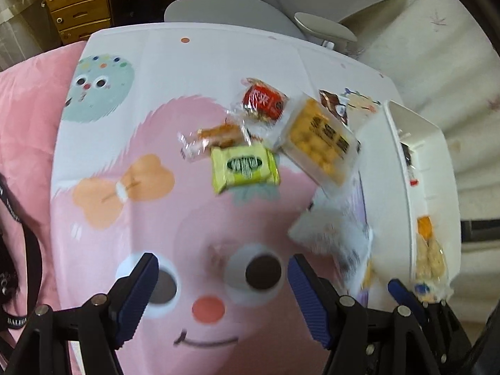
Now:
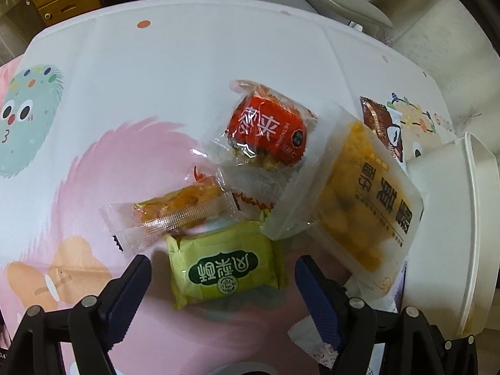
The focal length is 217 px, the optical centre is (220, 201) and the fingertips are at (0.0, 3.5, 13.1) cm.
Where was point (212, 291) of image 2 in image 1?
[239, 176]
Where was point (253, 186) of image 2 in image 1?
[256, 129]
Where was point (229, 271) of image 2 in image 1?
[247, 166]
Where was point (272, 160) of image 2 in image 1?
[265, 115]
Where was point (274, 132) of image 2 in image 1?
[266, 101]
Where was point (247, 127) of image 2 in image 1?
[253, 98]
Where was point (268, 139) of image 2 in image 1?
[263, 104]
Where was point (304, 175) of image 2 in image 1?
[282, 121]
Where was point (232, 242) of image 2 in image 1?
[248, 151]
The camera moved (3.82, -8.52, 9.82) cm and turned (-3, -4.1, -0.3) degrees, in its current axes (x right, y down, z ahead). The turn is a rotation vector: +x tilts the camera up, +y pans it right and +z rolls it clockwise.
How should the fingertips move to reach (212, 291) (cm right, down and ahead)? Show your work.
Same point in image 1: (239, 176)
Lens distortion: small
Corrected for the turn = (239, 176) rotated by (3, 4.1, 0.3) degrees = (255, 164)
Shift in y = 164 - 291 = -127 px
Pixels from centre = 164 - 201 = -37 px
Depth = (focal length × move down - pixels from centre × move ahead) / shift = (217 × (-8.52) - (-37) × 9.82) / (-127) = (-1848.84 - (-363.34)) / (-127) = -1485.5 / (-127) = 11.7 cm
Right of the camera ≈ -0.5 cm
Down from the camera ≈ 5.2 cm
From the fingertips = (right, down, depth) - fingertips = (-0.5, 5.2, 11.7) - (0.0, 3.5, 13.1) = (-0.5, 1.7, -1.4) cm
Would closing now pinch that exact spot? maybe
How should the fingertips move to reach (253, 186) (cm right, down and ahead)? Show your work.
Same point in image 1: (256, 129)
Lens distortion: too large to triangulate
Depth ≈ 12.8 cm
Right of the camera = (x - centre x) × depth / focal length = (253 - 220) × 12.8 / 217 = 1.9 cm
Down from the camera = (y - centre y) × depth / focal length = (186 - 201) × 12.8 / 217 = -0.9 cm
From the fingertips = (right, down, depth) - fingertips = (1.9, -0.9, 12.8) - (0.0, 3.5, 13.1) = (1.9, -4.4, -0.3) cm
Would closing now pinch that exact spot? no
